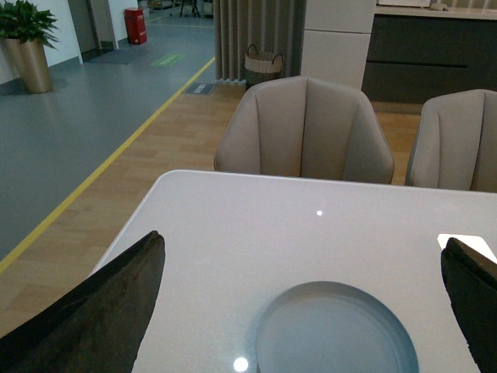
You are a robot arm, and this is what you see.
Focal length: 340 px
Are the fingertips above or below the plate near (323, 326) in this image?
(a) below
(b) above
b
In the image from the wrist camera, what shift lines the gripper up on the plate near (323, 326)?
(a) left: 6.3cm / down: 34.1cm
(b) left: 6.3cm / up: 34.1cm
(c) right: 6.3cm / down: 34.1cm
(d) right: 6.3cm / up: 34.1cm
c
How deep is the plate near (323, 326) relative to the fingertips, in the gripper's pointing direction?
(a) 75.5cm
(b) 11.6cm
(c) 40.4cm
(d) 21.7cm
d
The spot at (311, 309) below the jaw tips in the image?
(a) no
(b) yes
b
